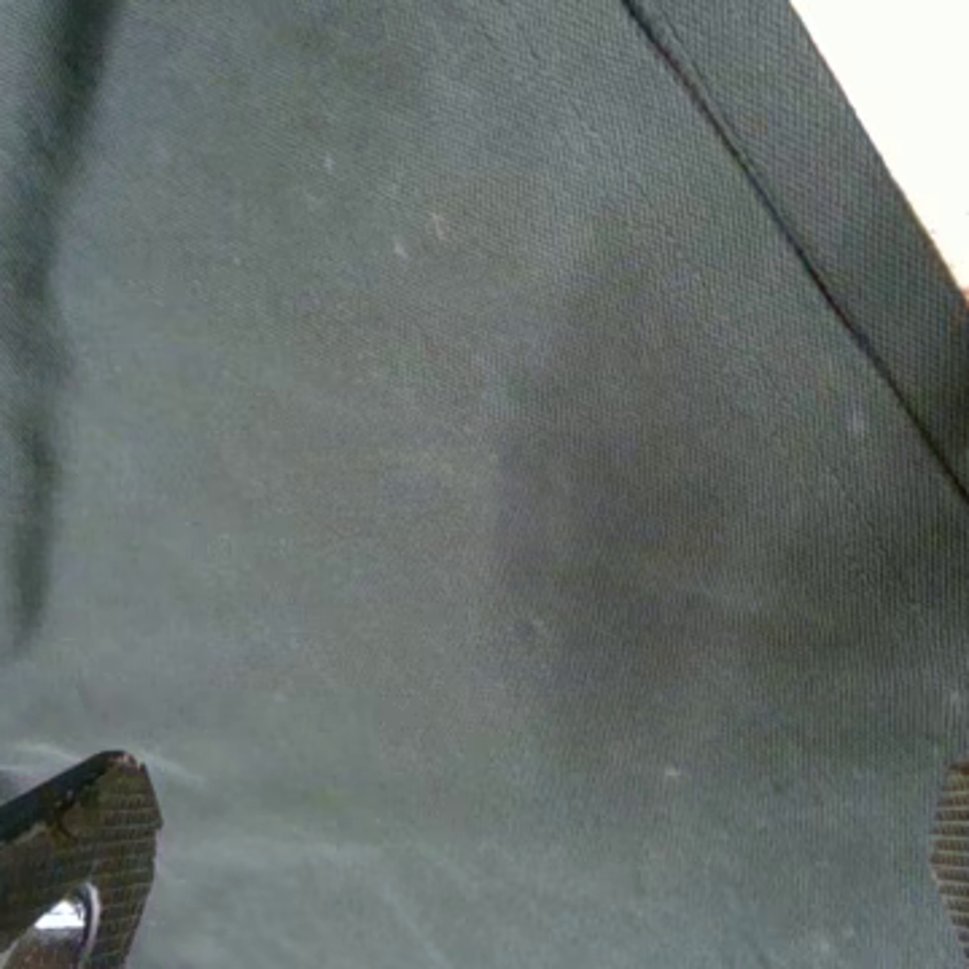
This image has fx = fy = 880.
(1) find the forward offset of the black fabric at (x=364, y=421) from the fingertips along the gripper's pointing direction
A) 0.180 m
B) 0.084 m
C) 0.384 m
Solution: B) 0.084 m
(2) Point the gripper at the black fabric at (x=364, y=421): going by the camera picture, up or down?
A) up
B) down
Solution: A) up
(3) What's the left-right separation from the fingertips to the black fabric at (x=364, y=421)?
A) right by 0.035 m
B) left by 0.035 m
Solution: B) left by 0.035 m
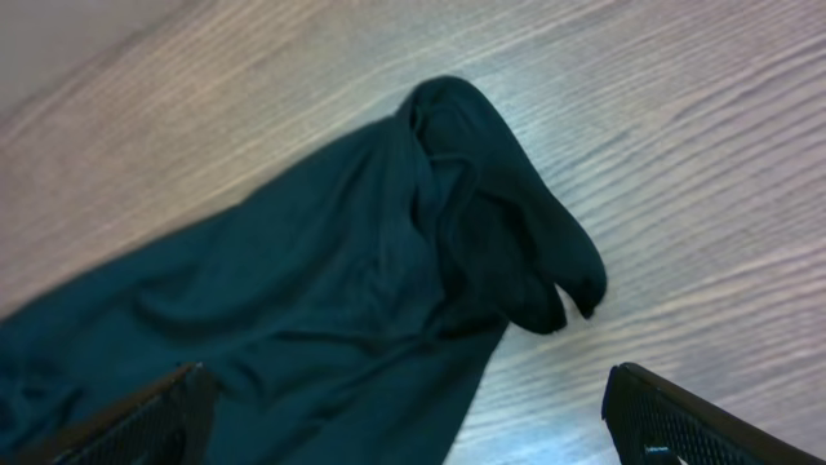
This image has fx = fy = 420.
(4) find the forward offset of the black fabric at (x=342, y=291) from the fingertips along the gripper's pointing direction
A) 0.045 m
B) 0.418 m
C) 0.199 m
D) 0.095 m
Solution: C) 0.199 m
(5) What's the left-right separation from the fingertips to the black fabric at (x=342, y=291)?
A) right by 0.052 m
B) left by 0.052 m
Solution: B) left by 0.052 m
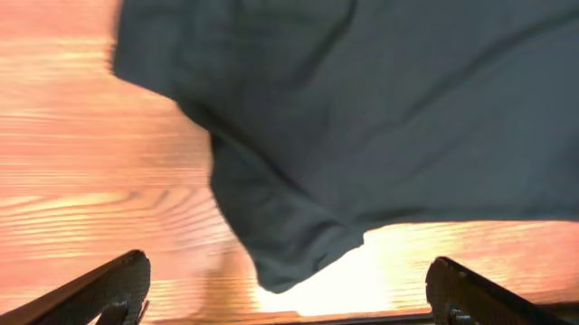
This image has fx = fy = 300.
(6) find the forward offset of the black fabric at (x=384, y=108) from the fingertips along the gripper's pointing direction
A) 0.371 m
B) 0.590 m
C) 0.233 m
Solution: C) 0.233 m
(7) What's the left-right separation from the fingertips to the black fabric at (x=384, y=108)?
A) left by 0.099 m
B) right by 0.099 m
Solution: B) right by 0.099 m
